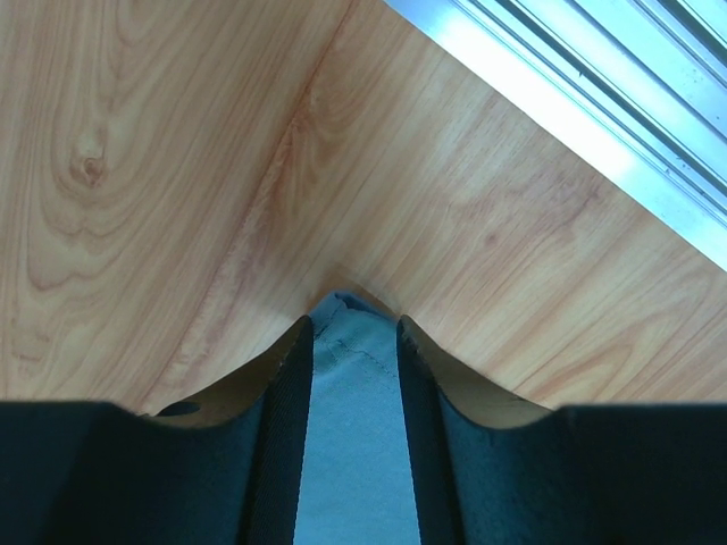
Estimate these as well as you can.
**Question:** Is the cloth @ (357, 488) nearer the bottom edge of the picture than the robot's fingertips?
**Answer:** yes

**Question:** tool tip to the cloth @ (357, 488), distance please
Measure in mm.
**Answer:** 86 millimetres

